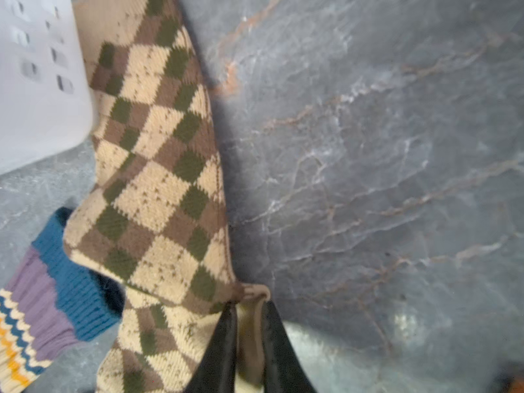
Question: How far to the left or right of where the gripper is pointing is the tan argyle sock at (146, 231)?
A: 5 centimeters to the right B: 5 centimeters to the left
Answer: B: 5 centimeters to the left

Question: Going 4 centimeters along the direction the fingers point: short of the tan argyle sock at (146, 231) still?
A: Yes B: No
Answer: B: No

